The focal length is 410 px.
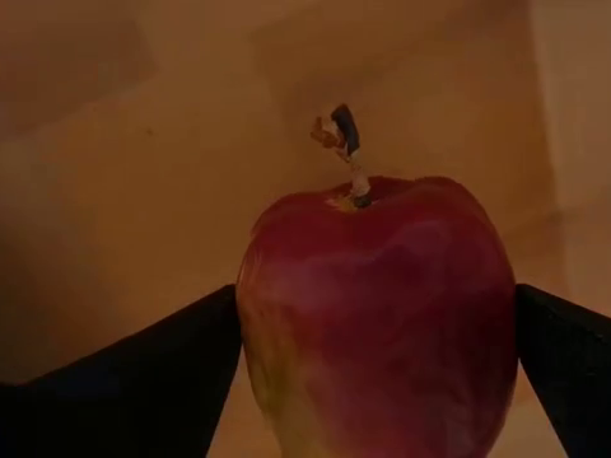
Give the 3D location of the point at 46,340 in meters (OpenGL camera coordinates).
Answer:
(-0.099, -0.043, -0.167)

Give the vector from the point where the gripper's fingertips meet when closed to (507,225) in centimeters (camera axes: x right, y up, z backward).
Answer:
(5.2, 2.1, -3.4)

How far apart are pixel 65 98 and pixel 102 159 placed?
0.021 m

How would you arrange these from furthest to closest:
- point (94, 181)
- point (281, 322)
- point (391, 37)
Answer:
point (94, 181) → point (391, 37) → point (281, 322)

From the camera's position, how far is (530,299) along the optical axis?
9.0cm

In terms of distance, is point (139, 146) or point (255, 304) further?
point (139, 146)

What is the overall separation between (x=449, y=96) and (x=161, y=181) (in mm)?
99

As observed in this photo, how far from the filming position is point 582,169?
13.5cm

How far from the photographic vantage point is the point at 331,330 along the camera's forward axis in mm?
83

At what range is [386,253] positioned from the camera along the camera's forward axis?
0.081 metres

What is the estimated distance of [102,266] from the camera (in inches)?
6.09

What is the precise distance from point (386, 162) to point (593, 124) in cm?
7.1

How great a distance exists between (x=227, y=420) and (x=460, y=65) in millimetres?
163

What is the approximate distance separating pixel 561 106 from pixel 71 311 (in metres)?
0.188

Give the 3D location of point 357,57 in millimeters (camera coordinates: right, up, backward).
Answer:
(16, 53, -126)

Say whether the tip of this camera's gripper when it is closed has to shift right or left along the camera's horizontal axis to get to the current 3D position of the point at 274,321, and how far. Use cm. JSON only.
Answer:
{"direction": "left", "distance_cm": 2.7}

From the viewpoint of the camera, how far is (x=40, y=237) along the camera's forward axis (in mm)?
151

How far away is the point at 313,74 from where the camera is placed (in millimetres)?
128

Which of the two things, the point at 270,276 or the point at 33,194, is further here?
the point at 33,194

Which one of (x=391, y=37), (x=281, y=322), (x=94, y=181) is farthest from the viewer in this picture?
(x=94, y=181)

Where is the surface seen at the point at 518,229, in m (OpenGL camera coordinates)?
(0.077, 0.000, -0.142)

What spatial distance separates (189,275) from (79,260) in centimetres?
3.8

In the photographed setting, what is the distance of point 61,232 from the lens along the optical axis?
15.1 cm

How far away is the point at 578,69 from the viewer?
0.124 metres

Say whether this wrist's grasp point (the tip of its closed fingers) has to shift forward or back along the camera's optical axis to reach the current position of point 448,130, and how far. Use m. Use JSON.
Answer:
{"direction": "forward", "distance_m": 0.024}

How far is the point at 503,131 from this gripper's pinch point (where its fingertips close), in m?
0.073

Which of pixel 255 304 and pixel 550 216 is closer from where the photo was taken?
pixel 255 304
